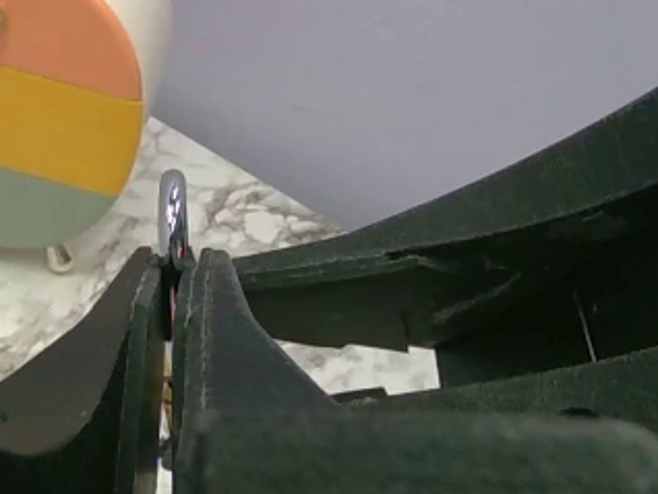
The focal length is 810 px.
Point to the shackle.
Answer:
[174, 203]

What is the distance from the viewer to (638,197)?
0.17 meters

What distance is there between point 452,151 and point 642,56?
19.0 centimetres

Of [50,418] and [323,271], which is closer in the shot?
[50,418]

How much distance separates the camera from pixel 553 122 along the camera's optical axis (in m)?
0.77

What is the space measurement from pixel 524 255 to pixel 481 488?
14.7 cm

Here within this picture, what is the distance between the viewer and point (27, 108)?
541mm

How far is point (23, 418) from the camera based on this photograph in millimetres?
74

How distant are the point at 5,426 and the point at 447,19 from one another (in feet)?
2.45

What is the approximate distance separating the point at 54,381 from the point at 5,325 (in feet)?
1.76

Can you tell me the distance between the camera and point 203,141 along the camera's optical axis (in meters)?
0.94

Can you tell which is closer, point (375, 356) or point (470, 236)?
point (470, 236)

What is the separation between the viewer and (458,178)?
0.82m

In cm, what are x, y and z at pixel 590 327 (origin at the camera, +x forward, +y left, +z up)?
(18.7, -5.6, -1.7)

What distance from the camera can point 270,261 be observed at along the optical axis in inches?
7.18

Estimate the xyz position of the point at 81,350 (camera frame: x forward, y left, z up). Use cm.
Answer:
(9.4, 2.9, -1.2)

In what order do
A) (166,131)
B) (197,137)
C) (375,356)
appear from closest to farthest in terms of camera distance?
(375,356) < (166,131) < (197,137)

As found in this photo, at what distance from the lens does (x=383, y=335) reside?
199 millimetres
